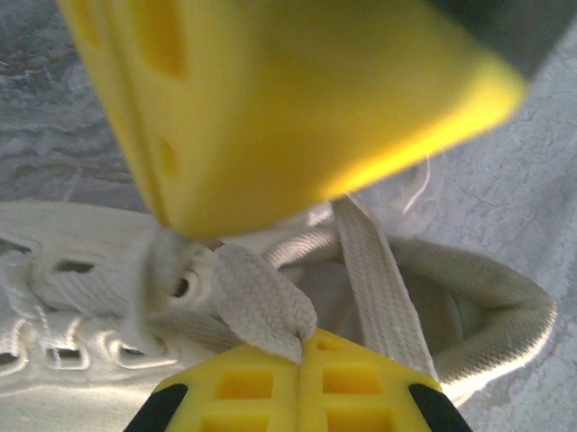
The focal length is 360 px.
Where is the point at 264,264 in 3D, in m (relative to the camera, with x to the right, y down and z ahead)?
(-0.006, 0.010, 0.078)

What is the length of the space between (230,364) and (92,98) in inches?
8.04

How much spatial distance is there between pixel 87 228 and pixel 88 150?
0.293 ft

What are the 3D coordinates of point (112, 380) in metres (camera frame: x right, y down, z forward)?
(-0.052, 0.048, 0.102)

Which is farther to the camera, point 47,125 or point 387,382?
point 47,125

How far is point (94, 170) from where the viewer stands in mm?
195

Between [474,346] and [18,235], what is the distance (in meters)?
0.152

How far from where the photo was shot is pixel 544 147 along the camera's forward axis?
22.5 cm

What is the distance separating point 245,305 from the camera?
7.1cm

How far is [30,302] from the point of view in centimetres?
10.7

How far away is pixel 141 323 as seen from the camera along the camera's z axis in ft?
0.305

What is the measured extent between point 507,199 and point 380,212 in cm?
8.0

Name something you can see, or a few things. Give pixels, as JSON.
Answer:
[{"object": "flat white lace", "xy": [263, 302]}]

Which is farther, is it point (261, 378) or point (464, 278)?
point (464, 278)

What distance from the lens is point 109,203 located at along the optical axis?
0.619 feet

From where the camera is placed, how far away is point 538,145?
0.225 meters

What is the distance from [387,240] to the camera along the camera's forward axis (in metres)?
0.106

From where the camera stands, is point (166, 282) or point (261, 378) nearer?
point (261, 378)
